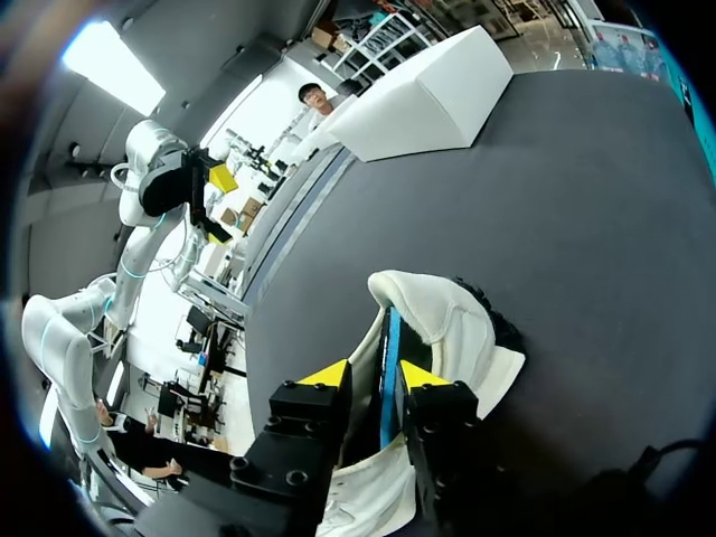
- Is point (340, 229) more than 620 mm from where the picture was taken? Return a boolean.
- false
- Is point (450, 142) more than 800 mm from where the picture was taken? Return a boolean.
- false
- Is point (294, 292) more than 300 mm from where the picture was taken? Return a boolean.
- true
- Is point (282, 187) more than 4000 mm from where the picture was taken? Return a boolean.
- false
